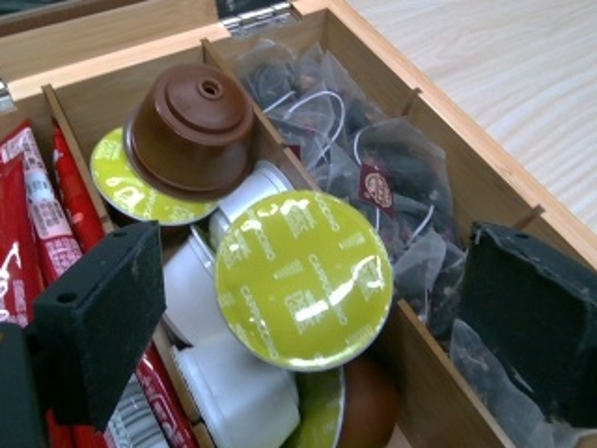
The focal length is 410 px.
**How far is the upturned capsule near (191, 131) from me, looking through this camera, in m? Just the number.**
0.140

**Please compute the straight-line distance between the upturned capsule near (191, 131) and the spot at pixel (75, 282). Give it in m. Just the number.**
0.084

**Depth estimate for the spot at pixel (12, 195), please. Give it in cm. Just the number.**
12.8

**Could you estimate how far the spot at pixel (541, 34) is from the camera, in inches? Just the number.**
13.6

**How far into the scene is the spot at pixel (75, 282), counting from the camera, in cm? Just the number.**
6.7

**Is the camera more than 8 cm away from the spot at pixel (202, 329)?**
yes

